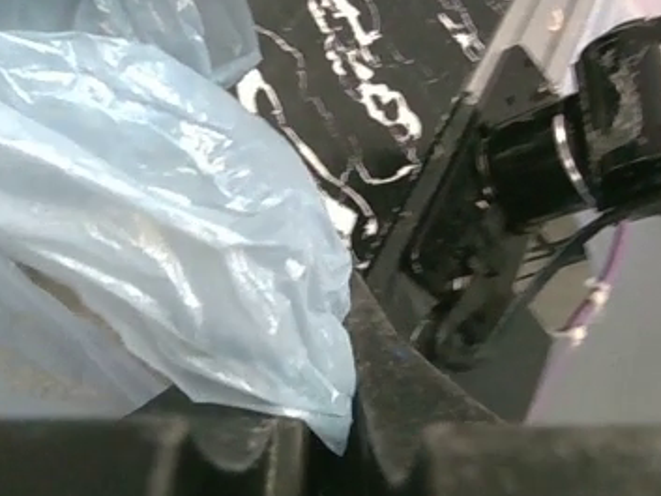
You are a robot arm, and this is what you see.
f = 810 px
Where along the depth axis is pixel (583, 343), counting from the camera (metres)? 0.494
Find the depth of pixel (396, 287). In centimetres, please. 40.3
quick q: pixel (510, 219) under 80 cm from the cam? yep
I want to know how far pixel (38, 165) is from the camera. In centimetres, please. 8.0
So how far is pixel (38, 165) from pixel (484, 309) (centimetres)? 36.5
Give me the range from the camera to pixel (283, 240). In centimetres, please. 9.2
